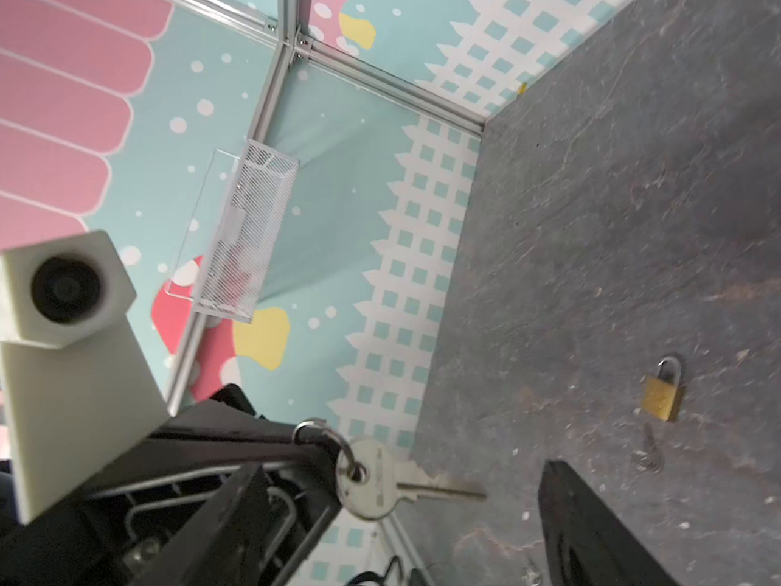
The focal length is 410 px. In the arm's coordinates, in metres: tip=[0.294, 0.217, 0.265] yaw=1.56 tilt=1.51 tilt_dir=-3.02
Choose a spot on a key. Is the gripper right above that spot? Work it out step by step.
Key: at (379, 482)
Going straight down, the gripper lands: right of the image
Error right in the image ≈ -0.006 m
Error up in the image ≈ 0.004 m
Image right, in the arm's axes = (cos(yaw), sin(yaw)) = (cos(1.56), sin(1.56)) = (0.011, 1.000)
Image up, in the arm's axes = (-sin(yaw), cos(yaw)) = (-1.000, 0.011)
Move = error right × image right + error up × image up = -0.006 × (0.011, 1.000) + 0.004 × (-1.000, 0.011) = (-0.004, -0.006) m
New position = tip + move = (0.294, 0.217) + (-0.004, -0.006) = (0.290, 0.211) m
Distance to move = √((-0.004)² + (-0.006)²) = 0.007 m
Lined up (within 0.02 m)? 0.007 < 0.02, so yes
